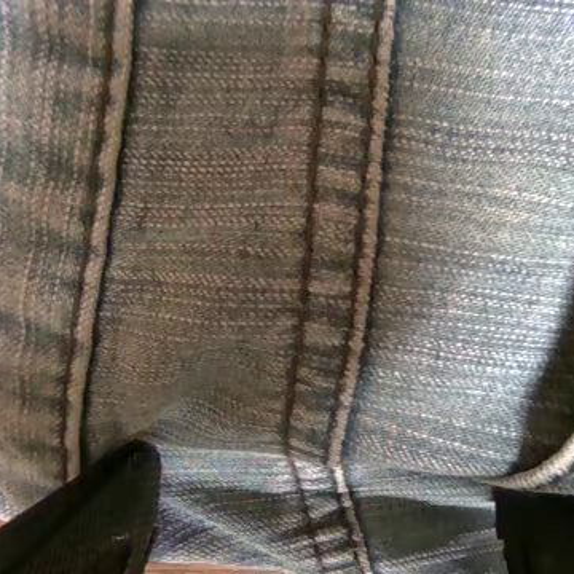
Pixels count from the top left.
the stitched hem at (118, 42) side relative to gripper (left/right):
Left
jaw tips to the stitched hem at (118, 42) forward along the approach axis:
0.5 inches
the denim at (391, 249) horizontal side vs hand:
Right
